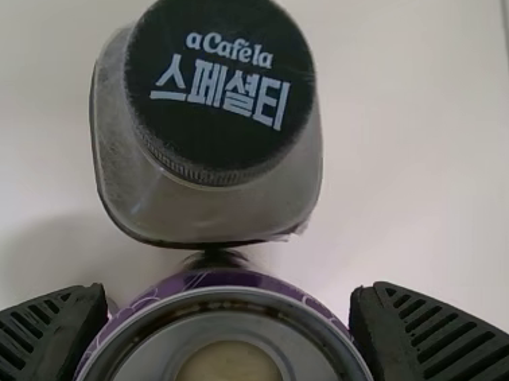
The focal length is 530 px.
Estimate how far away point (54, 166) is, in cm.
25.6
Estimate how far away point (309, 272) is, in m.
0.278
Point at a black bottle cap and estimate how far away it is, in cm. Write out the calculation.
Pixel: (220, 66)
Edges: (132, 107), (310, 56)
Apparent span = sqrt((310 - 132)**2 + (107 - 56)**2) = 185 px
Physical span ~ 3.7 cm
Distance = focal length * physical span / apparent span = 530 * 3.7 / 185 = 10.6 cm
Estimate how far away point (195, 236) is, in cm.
14.6
